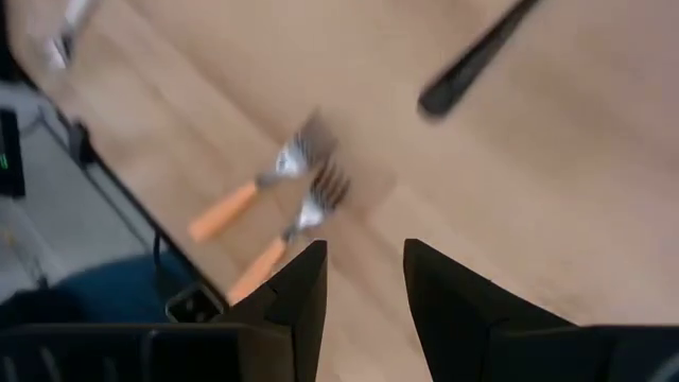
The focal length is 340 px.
1. What distance separates the spot at pixel (187, 288) from the camera? Report lengths in cm.
35.3 cm
2. What distance separates the spot at pixel (450, 65) from the camera? Report lengths in cm.
16.8 cm
3. What distance separates the spot at pixel (361, 140) from the camera? Report lengths in cm.
20.9 cm
4. What distance separates the spot at pixel (347, 176) from the camera? Report lengths in cm.
22.3 cm
